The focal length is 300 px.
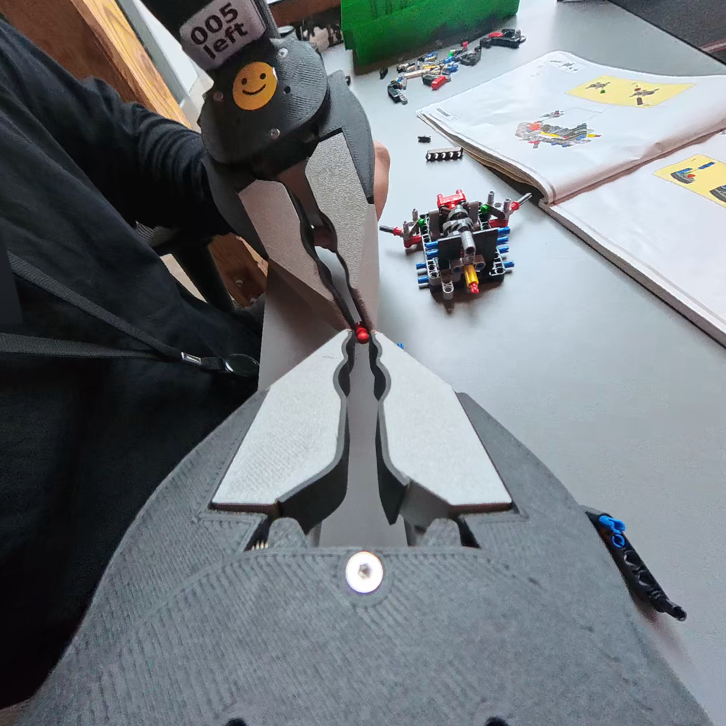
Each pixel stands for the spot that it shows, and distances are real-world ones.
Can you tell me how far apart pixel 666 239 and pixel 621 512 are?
18.9cm

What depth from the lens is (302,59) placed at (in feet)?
0.505

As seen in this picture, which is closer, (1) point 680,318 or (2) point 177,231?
(1) point 680,318

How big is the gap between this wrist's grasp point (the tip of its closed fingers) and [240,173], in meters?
0.110

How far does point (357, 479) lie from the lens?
182mm

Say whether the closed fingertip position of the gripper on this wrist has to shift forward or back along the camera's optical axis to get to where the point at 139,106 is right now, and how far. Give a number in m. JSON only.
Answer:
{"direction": "forward", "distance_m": 0.181}

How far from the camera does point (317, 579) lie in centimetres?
4.9

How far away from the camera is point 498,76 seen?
0.398 metres

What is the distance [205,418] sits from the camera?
243 mm

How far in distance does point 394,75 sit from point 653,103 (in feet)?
1.232

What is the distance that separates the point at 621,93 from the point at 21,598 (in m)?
0.610

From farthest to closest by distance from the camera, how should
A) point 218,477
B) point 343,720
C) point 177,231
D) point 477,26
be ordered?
point 477,26
point 177,231
point 218,477
point 343,720

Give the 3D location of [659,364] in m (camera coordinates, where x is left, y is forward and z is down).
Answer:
(-0.169, 0.174, 0.001)

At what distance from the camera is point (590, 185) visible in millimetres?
253

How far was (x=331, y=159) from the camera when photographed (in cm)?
15.3

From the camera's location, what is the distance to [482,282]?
23.4 centimetres

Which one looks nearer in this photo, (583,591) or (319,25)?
(583,591)

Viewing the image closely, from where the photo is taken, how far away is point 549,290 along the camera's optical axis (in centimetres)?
21.7

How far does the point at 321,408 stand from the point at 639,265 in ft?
0.789

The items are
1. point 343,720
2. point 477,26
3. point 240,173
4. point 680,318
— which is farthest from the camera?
point 477,26

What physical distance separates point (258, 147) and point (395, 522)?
0.206 meters

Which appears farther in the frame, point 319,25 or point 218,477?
point 319,25

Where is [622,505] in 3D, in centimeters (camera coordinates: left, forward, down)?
(-12.4, 14.6, 6.8)

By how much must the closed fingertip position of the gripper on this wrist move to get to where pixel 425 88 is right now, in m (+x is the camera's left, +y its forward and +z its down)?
(-0.090, 0.283, -0.379)

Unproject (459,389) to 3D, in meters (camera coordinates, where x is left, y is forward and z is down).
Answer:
(-0.062, 0.195, 0.017)

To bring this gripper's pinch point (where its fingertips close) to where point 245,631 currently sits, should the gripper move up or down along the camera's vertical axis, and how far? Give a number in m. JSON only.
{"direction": "down", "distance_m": 0.052}

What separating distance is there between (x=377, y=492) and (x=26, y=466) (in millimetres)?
185
